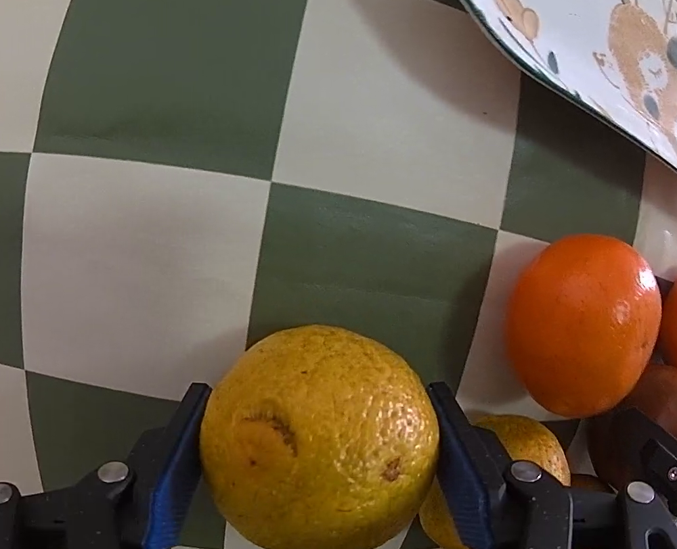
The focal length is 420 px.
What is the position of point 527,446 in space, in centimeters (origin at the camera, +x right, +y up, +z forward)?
(6.6, -5.9, 12.5)

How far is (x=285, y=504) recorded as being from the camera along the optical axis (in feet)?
0.237

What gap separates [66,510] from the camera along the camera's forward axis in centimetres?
5.9

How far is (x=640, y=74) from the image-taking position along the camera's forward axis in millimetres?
133

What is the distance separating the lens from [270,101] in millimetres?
115

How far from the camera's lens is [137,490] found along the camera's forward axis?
6.5 centimetres

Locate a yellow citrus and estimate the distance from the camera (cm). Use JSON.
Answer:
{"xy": [319, 441], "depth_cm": 7.3}

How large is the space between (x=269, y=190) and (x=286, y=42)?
4.7 centimetres

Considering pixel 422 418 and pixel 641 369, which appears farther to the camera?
pixel 641 369

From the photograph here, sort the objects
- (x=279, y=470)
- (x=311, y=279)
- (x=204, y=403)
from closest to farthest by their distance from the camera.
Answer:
(x=279, y=470) < (x=204, y=403) < (x=311, y=279)

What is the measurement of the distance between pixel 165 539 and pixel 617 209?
19.4 cm

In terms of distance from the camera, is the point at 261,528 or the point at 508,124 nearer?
the point at 261,528

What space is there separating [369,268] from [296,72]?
0.065 metres

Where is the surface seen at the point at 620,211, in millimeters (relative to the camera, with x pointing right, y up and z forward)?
(124, 28, 150)

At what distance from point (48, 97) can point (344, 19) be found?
0.098m

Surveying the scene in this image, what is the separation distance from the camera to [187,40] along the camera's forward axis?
0.106 meters

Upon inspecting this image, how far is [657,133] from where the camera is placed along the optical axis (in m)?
0.131

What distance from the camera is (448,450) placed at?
8.8 cm
